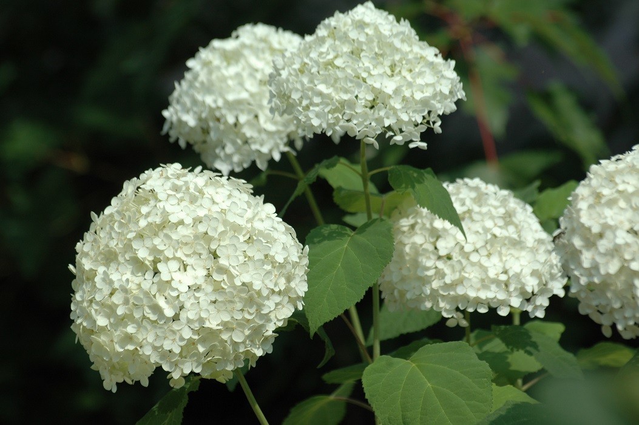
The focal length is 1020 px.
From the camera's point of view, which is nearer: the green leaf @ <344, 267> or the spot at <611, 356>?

The green leaf @ <344, 267>, by the look of it.

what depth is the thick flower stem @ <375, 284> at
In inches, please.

Depth: 33.5 inches.

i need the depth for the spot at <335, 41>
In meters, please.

0.836 meters.

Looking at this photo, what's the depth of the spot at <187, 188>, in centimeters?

That's 77.3 centimeters.

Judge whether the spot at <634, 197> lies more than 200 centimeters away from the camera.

Nope

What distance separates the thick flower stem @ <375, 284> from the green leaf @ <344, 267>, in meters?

It comes to 0.065 meters.

